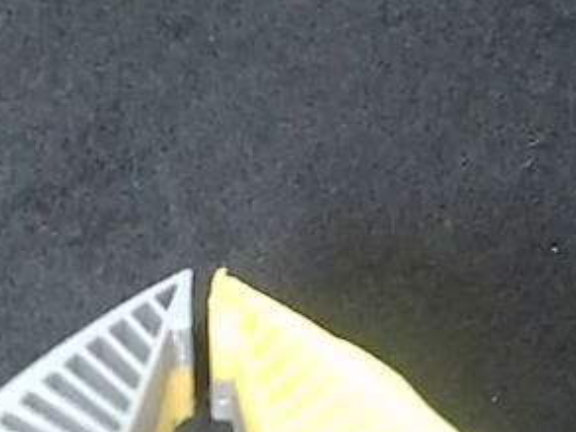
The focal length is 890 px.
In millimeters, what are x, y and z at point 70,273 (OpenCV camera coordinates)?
(-37, 10, 153)

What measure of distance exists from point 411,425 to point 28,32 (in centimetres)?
9.4

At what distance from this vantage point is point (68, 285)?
15.3 cm

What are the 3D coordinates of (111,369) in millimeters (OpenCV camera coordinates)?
(-21, 18, 108)

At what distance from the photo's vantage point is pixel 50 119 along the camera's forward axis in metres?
0.15

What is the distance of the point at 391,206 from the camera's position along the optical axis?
0.15 m

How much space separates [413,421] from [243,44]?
76 mm

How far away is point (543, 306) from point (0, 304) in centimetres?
9.2

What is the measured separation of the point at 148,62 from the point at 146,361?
0.196 ft

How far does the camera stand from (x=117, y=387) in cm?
10.3

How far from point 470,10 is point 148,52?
55 mm

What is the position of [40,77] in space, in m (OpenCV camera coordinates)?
(-0.042, -0.024, 0.151)

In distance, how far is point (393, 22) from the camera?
15.1 centimetres

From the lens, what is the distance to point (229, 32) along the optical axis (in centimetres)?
15.1

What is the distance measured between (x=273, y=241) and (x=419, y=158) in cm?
2.9

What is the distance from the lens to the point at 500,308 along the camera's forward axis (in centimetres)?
15.5

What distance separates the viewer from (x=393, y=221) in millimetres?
154

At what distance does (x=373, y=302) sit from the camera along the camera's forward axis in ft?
0.51
